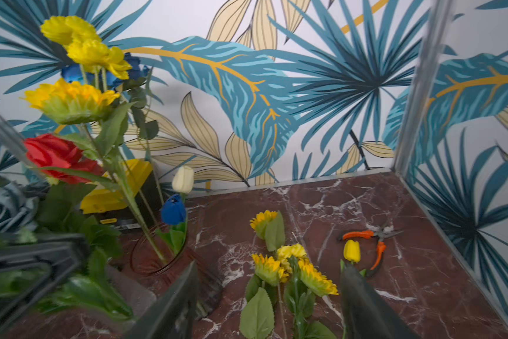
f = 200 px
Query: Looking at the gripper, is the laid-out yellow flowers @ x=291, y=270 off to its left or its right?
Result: right
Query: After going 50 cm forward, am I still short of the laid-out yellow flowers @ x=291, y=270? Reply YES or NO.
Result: NO
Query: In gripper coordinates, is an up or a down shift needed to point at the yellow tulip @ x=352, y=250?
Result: down
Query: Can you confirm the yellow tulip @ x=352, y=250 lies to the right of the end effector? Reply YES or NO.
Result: YES
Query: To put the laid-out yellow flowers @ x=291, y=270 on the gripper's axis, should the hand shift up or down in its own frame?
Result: down
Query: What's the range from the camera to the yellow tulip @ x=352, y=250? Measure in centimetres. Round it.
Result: 46 cm
